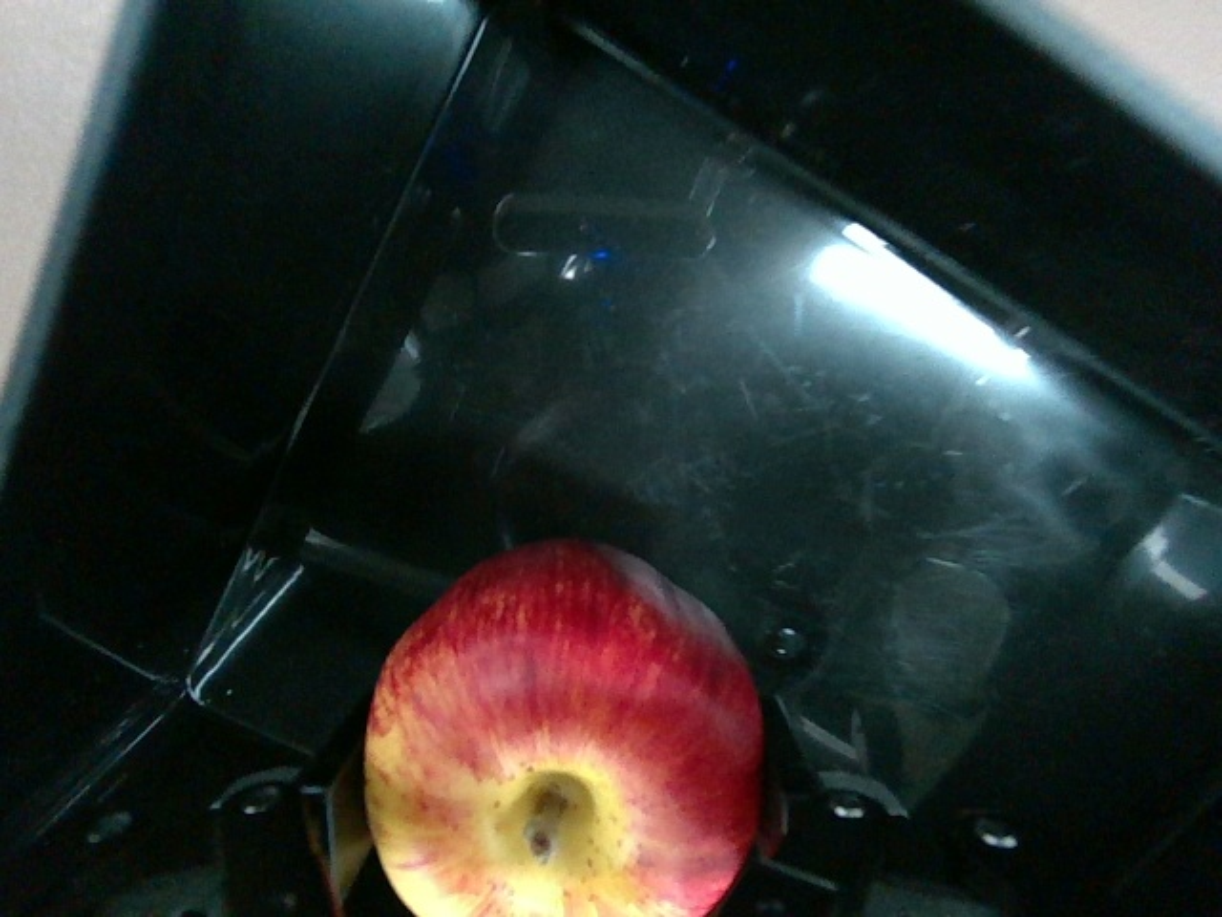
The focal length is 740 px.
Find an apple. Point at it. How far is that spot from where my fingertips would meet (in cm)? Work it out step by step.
Where the fingertips would meet: pixel (570, 746), depth ≈ 16.4 cm
Apple: pixel (564, 736), depth ≈ 11.8 cm
Ahead = object depth - fingertip depth = 11.8 - 16.4 = -4.6 cm
Right of the fingertips ≈ 0.2 cm
Down from the fingertips ≈ -1.9 cm
Distance = √(ahead² + right² + down²) = √((-4.6)² + 0.2² + (-1.9)²) = 5.0 cm
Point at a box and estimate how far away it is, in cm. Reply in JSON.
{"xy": [802, 440], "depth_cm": 19.7}
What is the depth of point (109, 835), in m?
0.100
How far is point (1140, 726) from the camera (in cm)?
22.6
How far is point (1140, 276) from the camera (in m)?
0.128
